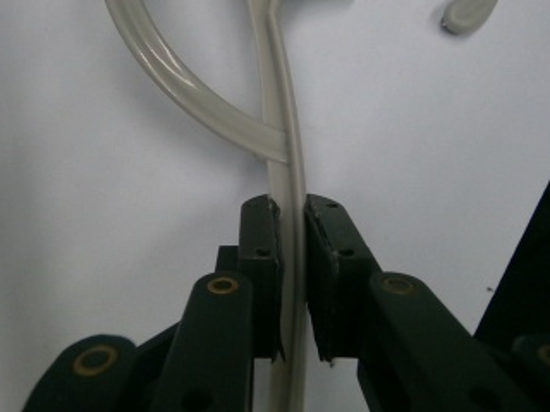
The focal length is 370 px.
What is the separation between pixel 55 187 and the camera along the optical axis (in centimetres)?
10.8

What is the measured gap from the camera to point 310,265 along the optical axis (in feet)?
0.291

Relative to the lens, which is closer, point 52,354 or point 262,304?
point 262,304

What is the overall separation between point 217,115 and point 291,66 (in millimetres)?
43

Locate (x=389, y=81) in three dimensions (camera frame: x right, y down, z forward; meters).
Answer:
(0.037, -0.040, 0.123)

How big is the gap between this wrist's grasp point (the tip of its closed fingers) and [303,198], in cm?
2.3

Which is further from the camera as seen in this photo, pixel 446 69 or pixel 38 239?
pixel 446 69

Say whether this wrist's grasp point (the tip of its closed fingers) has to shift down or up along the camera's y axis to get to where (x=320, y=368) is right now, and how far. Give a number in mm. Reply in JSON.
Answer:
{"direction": "down", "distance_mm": 32}

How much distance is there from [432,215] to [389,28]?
6.4 centimetres

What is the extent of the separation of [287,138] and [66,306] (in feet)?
0.255

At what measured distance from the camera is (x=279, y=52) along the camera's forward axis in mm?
97

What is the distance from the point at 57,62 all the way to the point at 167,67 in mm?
52

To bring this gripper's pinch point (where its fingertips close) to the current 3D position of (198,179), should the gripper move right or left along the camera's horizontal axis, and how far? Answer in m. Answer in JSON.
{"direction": "left", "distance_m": 0.026}

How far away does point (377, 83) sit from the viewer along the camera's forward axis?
0.122m

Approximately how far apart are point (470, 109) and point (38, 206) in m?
0.137

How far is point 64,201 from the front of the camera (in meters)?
0.107

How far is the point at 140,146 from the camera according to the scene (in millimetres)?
112

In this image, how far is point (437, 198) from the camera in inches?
4.60

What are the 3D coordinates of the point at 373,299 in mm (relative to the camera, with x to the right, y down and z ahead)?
(18, 17, 69)

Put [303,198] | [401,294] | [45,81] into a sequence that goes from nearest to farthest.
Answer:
[401,294]
[303,198]
[45,81]

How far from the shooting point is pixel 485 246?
115 mm

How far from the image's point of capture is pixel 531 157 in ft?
0.398

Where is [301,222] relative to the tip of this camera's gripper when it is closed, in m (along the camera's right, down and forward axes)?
(0.004, -0.003, -0.022)

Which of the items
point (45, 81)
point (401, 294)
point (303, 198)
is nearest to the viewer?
point (401, 294)

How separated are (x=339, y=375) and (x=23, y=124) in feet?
0.382

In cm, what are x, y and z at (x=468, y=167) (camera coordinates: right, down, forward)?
(6.0, -1.2, 11.9)

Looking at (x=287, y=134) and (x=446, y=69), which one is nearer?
(x=287, y=134)
